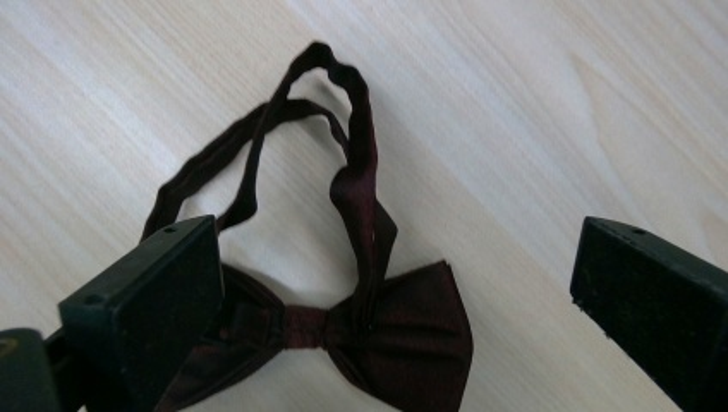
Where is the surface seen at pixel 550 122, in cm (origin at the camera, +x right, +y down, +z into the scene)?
(7.7, -3.5, 15.2)

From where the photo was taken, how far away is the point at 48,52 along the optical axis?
0.474 feet

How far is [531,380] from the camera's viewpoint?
155 millimetres

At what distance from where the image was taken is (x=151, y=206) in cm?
14.7

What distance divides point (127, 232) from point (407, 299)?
0.112 m

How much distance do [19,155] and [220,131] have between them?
7.9 centimetres

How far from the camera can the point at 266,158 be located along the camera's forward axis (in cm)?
14.8

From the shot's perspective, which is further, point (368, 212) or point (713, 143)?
point (713, 143)

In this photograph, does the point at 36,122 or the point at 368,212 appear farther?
the point at 36,122

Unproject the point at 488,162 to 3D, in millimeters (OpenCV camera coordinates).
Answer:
(51, -18, 152)

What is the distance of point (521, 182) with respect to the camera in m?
0.152

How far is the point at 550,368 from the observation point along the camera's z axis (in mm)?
155

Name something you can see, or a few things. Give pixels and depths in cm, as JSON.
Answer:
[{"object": "thin strap", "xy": [253, 169], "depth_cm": 14.7}]

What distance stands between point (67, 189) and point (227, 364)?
0.093 meters

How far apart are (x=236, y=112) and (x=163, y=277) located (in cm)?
9.4

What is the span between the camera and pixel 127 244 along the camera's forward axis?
0.146m

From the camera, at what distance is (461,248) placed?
152 mm
